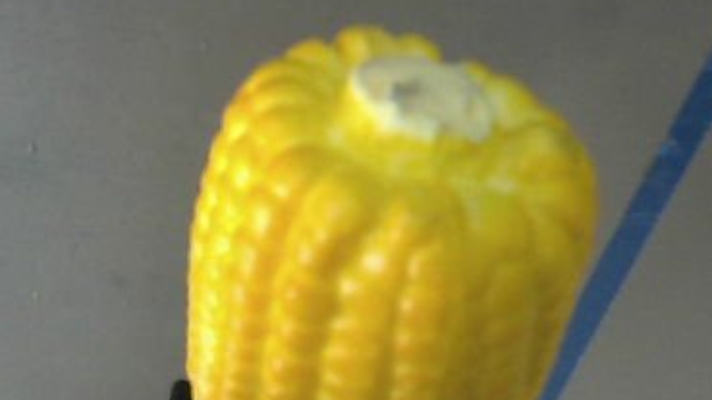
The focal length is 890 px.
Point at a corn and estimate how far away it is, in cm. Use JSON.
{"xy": [396, 221], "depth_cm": 9.9}
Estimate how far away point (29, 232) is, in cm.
21.2
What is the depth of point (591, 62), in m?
0.201
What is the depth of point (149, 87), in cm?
19.5
